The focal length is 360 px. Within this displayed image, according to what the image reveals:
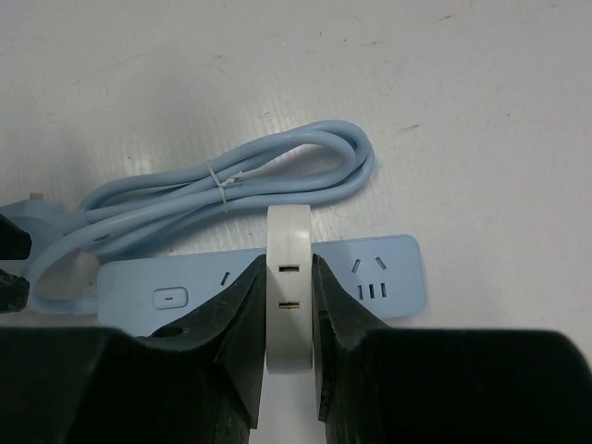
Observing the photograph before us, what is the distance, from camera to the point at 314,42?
24.3 centimetres

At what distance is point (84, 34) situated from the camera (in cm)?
23.5

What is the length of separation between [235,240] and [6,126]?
160 mm

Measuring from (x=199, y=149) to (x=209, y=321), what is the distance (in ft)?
0.55

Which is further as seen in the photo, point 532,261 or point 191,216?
point 532,261

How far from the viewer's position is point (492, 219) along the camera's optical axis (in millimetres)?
232

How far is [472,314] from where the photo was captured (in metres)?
0.22

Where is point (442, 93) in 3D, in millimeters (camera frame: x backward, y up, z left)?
(-243, 85, -94)

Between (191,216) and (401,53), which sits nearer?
(191,216)

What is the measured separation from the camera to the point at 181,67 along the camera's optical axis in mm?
236

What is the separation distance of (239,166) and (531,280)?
0.637 ft

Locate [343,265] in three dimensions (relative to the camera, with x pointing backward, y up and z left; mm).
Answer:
(-196, -24, -22)

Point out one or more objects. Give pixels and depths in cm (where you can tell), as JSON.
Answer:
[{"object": "blue power strip", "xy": [388, 277], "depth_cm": 19.7}, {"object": "white plug", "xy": [288, 236], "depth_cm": 13.3}, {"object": "tied blue cord", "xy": [277, 157]}]

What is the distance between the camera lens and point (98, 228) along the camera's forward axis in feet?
0.60

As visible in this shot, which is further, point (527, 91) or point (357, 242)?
point (527, 91)

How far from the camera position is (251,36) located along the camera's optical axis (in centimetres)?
24.2

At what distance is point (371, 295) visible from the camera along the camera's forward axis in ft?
0.64

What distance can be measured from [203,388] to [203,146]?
0.19 m
